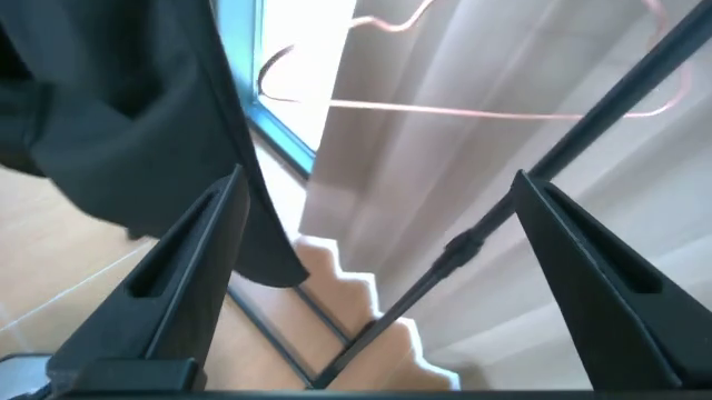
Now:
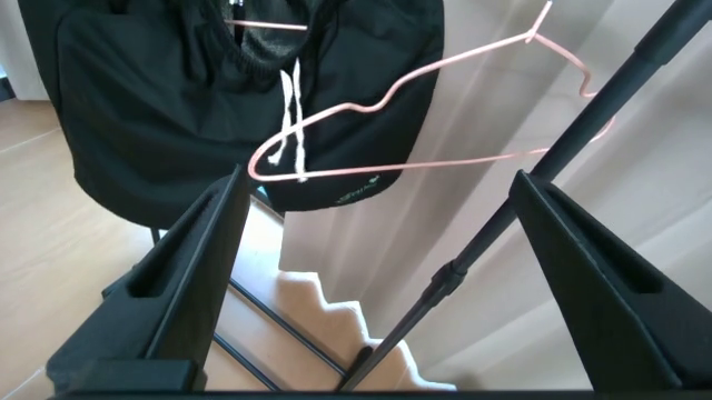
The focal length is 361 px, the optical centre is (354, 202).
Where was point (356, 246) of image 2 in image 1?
[376, 216]
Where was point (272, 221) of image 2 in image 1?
[293, 181]
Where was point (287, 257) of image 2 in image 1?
[308, 220]
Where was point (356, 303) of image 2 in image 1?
[371, 276]
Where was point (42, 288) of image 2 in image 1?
[75, 219]
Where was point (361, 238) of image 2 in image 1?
[381, 208]
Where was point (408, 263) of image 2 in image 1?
[427, 240]
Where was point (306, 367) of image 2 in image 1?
[312, 331]
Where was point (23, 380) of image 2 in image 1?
[51, 300]
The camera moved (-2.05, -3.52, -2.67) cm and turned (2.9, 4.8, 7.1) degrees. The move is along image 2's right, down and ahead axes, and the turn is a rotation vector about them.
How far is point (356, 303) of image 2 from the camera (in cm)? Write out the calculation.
In image 1: (371, 276)
Lens distortion: small
With the camera's turn undone = (371, 276) rotated by (-2.9, -4.8, -7.1) degrees = (351, 294)
Shift in y = 294 - 303 = -9 px, too small to triangulate
Depth by eye ≈ 126.3 cm
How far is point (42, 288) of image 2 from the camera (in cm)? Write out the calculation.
In image 1: (75, 219)
Lens distortion: small
With the camera's turn undone = (75, 219) rotated by (-2.9, -4.8, -7.1) degrees = (27, 278)
Shift in x = 27 - 42 = -15 px
Pixels from centre = 27 - 354 = -327 px
Depth = (focal length × move right - pixels from centre × move ahead) / shift = (361 × (-2.05) - (-327) × (-2.67)) / (-15) = (-740.05 - 873.09) / (-15) = -1613.14 / (-15) = 107.5 cm
